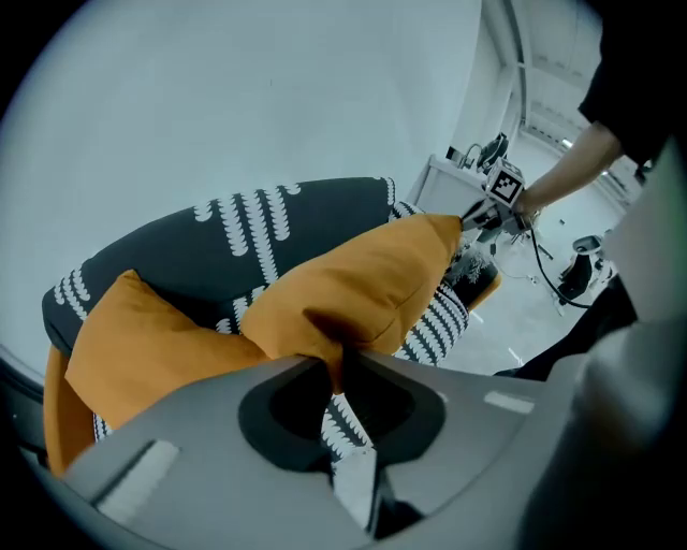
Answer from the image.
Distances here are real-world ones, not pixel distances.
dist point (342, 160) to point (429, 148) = 65.6 cm
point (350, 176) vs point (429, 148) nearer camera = point (350, 176)
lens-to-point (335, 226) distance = 60.1 cm
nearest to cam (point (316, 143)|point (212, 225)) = point (212, 225)
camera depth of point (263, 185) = 43.8 cm
